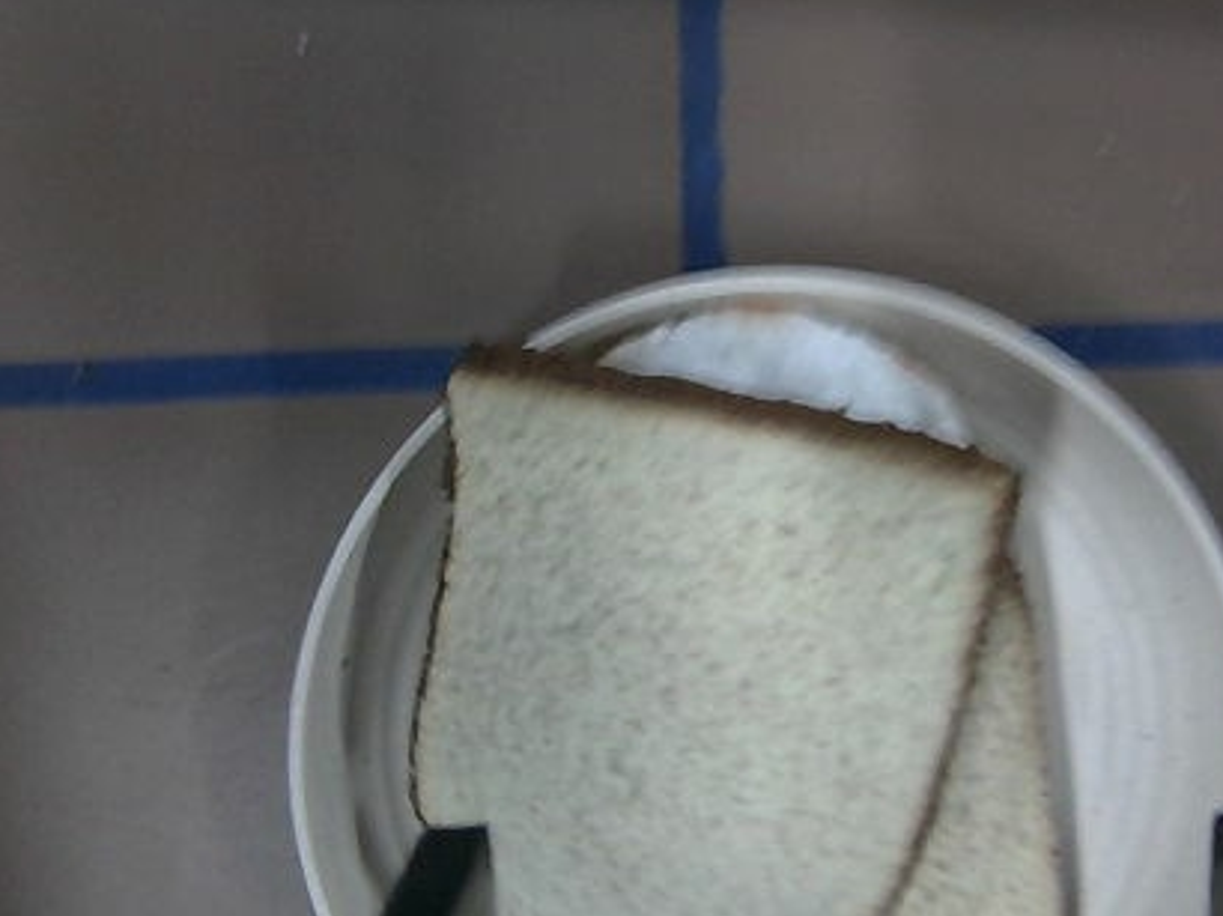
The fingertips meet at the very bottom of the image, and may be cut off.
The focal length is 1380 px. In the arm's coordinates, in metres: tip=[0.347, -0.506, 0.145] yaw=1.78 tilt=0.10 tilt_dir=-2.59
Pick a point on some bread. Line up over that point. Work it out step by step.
Bread: at (693, 693)
Spot straight below the gripper: (828, 684)
Offset right in the image ≈ -0.025 m
Offset up in the image ≈ -0.003 m
Image right, in the arm's axes = (cos(yaw), sin(yaw)) = (cos(1.78), sin(1.78)) = (-0.208, 0.978)
Image up, in the arm's axes = (-sin(yaw), cos(yaw)) = (-0.978, -0.208)
Move = offset right × image right + offset up × image up = -0.025 × (-0.208, 0.978) + (-0.003) × (-0.978, -0.208) = (0.008, -0.024) m
New position = tip + move = (0.347, -0.506) + (0.008, -0.024) = (0.355, -0.530) m
Distance to move = √(0.008² + (-0.024)²) = 0.025 m
Lined up already (within 0.02 m)? 0.025 ≥ 0.02, so no
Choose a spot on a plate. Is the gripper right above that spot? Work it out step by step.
Plate: at (1149, 672)
Spot straight below the gripper: (828, 684)
Offset right in the image ≈ 0.070 m
Offset up in the image ≈ -0.008 m
Image right, in the arm's axes = (cos(yaw), sin(yaw)) = (cos(1.78), sin(1.78)) = (-0.208, 0.978)
Image up, in the arm's axes = (-sin(yaw), cos(yaw)) = (-0.978, -0.208)
Move = offset right × image right + offset up × image up = 0.070 × (-0.208, 0.978) + (-0.008) × (-0.978, -0.208) = (-0.007, 0.070) m
New position = tip + move = (0.347, -0.506) + (-0.007, 0.070) = (0.340, -0.436) m
Distance to move = √((-0.007)² + 0.070²) = 0.070 m
Lined up (within 0.02 m)? 0.070 ≥ 0.02, so no
